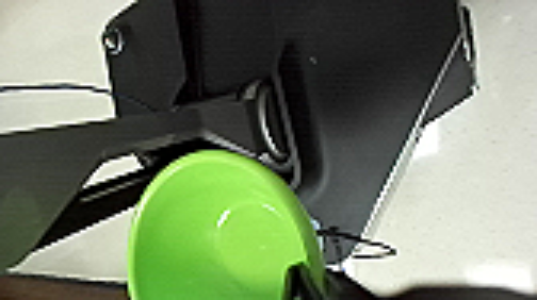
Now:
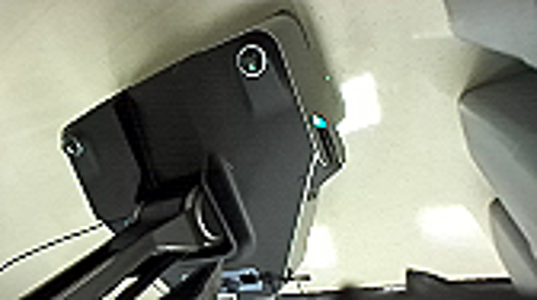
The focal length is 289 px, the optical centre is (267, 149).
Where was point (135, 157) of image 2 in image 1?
[184, 55]
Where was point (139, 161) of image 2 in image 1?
[187, 60]
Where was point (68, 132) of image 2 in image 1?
[113, 23]
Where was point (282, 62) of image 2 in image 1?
out of view
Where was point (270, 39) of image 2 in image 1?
out of view
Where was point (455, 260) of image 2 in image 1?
out of view
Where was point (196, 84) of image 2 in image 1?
out of view
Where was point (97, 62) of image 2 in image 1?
out of view
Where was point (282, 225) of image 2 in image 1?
[377, 151]
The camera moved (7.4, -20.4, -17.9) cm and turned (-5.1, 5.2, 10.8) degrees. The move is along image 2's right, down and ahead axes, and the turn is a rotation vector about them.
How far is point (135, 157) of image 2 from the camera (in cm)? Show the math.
Same point in image 1: (184, 55)
Lens distortion: small
Without the rotation = (184, 55) rotated by (5.1, -5.2, -10.8) degrees = (132, 43)
Parallax in y = 43 - 157 = -114 px
Pixels from centre = 43 - 149 = -106 px
Depth = (focal length · move down - pixels from centre · move ahead) / parallax = (289 · (-20.4) - (-106) · (-17.9)) / (-114) = (-5895.6 - 1897.4) / (-114) = -7793 / (-114) = 68.4 cm
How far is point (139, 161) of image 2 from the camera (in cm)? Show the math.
Same point in image 1: (187, 60)
Lens distortion: small
Without the rotation = (187, 60) rotated by (5.1, -5.2, -10.8) degrees = (136, 48)
Parallax in y = 48 - 161 = -113 px
Pixels from centre = 48 - 149 = -101 px
Depth = (focal length · move down - pixels from centre · move ahead) / parallax = (289 · (-20.4) - (-101) · (-17.9)) / (-113) = (-5895.6 - 1807.9) / (-113) = -7703.5 / (-113) = 68.2 cm
